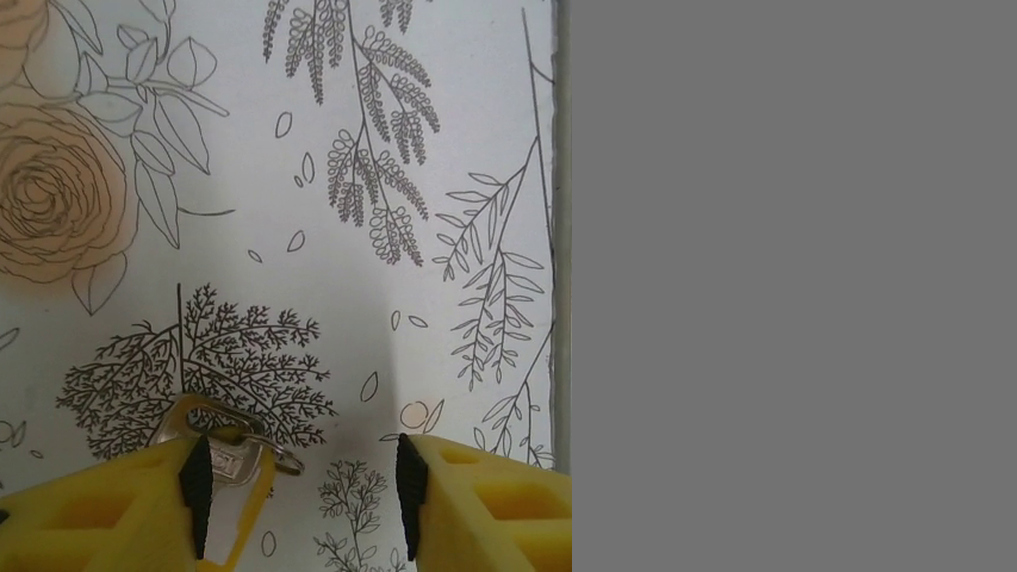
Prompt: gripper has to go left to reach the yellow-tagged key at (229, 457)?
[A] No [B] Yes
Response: B

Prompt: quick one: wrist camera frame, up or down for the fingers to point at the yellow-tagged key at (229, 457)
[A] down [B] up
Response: A

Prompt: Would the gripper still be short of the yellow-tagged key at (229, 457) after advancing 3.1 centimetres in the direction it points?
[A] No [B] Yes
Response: A

